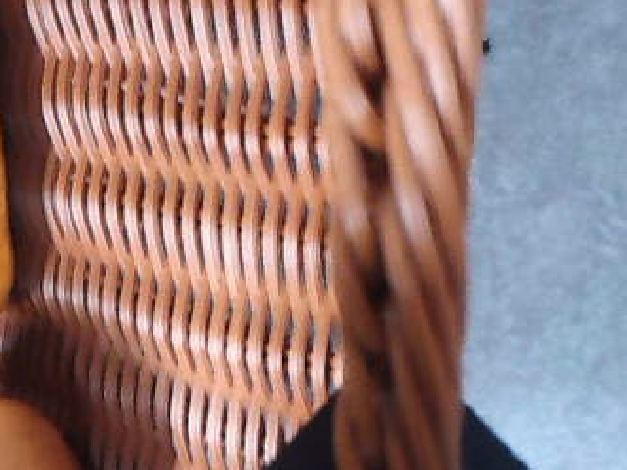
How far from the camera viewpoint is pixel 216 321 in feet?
0.590

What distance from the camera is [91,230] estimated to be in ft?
0.645

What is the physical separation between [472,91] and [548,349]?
0.604 feet

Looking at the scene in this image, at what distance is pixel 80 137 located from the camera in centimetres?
19.6

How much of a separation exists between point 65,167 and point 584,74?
136 mm

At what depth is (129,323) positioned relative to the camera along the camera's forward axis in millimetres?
193

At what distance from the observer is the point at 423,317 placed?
3.43 inches

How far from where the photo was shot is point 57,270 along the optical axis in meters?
0.205

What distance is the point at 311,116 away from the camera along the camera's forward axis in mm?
162

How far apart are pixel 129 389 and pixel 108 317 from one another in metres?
0.017

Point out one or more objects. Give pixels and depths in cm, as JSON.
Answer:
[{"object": "basket", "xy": [222, 122], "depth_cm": 17.4}]

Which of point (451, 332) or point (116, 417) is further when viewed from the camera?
point (116, 417)

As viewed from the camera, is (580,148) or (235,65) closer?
(235,65)

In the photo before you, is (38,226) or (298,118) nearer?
(298,118)

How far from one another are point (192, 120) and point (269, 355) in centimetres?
5.0

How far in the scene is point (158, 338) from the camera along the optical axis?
7.43 inches

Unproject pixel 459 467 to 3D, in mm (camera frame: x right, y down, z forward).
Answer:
(16, 26, 95)

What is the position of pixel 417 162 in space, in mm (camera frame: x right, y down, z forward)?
(10, -7, 84)
